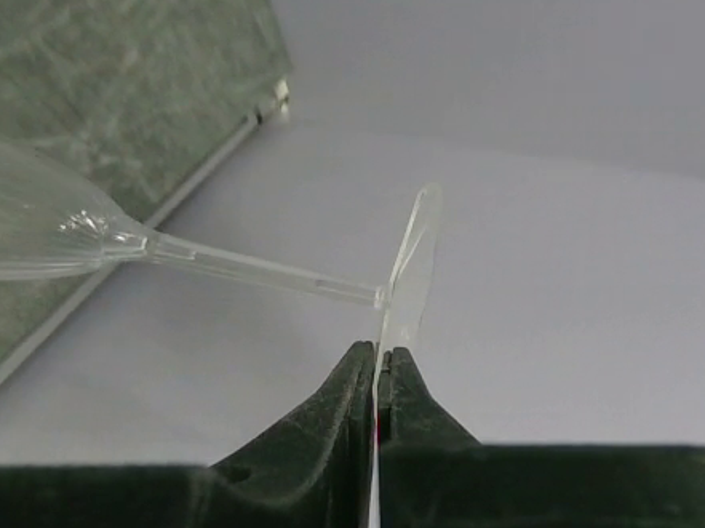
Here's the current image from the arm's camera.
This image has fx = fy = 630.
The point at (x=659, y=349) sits 395 millimeters from the camera.
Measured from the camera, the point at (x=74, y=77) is 476 millimeters away.
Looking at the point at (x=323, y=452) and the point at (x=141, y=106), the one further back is the point at (x=141, y=106).
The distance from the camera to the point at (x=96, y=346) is 528 millimeters.
